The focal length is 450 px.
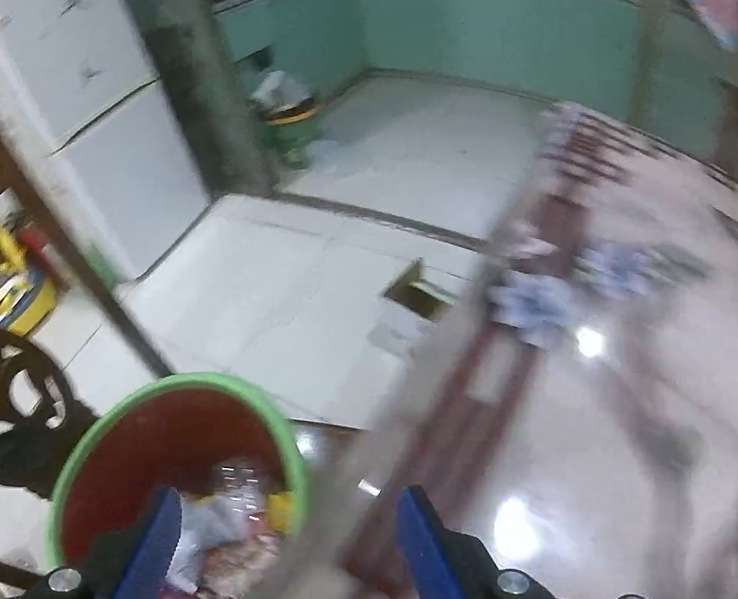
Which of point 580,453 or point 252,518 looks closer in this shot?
point 580,453

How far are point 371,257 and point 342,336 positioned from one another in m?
0.322

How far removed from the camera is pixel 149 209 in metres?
1.467

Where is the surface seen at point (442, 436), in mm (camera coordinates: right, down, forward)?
(43, 76, 245)

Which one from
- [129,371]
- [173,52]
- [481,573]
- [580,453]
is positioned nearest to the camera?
[481,573]

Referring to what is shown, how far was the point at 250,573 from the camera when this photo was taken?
322mm

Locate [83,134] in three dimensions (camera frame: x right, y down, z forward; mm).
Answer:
(-843, -564, 1125)

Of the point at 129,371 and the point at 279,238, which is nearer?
the point at 129,371

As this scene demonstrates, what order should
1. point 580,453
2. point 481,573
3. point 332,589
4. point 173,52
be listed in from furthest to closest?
point 173,52
point 580,453
point 332,589
point 481,573

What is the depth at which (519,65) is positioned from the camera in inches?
83.76

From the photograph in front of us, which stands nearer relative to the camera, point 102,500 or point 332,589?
point 332,589

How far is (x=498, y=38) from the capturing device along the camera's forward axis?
2.061 m

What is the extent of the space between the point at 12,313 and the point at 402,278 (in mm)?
1438

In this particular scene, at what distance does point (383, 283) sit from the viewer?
1361mm

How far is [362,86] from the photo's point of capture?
245.3 centimetres

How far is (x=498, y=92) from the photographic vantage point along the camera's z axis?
7.487 ft

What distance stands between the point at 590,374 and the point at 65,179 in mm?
1457

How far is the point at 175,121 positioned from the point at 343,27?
1.277 meters

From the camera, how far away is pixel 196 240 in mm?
1623

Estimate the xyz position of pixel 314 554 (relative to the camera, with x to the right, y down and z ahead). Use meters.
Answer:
(-0.025, 0.132, 0.205)

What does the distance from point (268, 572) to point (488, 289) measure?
23.9 cm

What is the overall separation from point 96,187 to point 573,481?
1.489m

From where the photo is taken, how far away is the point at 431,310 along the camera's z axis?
1.045m
